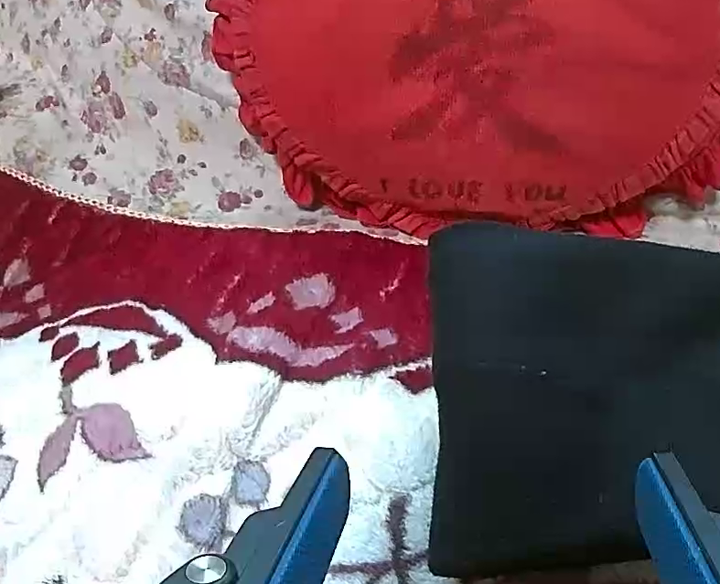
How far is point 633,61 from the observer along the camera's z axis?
12.81 inches

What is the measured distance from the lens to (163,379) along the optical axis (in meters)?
0.30

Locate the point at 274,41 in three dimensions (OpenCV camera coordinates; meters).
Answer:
(-0.069, -0.180, 0.382)

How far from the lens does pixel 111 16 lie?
1.702ft

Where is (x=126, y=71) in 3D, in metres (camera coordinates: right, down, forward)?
(-0.251, -0.225, 0.521)

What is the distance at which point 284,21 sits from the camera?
0.37 m

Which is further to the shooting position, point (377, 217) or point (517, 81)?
point (377, 217)

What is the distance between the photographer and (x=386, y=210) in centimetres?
44.1

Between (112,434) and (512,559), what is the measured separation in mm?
216

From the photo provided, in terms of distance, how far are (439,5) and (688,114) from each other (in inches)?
7.52

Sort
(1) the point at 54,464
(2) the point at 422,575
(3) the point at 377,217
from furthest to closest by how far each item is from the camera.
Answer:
(3) the point at 377,217
(1) the point at 54,464
(2) the point at 422,575

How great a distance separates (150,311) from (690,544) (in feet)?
1.13

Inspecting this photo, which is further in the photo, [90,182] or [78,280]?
[90,182]

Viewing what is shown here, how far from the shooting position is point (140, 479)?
0.25m

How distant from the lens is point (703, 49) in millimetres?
309

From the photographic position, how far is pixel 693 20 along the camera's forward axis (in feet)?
0.99

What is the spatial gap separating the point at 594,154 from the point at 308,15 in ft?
0.73

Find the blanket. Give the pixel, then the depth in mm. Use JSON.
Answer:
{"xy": [132, 462], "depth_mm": 261}
